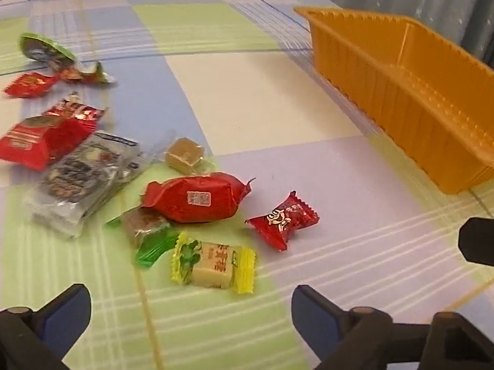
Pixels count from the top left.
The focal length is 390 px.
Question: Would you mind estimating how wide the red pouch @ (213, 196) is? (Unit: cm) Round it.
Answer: 3

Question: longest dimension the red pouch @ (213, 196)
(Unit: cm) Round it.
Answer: 7

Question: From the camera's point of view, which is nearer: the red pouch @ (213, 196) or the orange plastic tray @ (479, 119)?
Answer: red pouch

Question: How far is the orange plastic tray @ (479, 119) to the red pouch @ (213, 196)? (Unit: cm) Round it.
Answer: 37

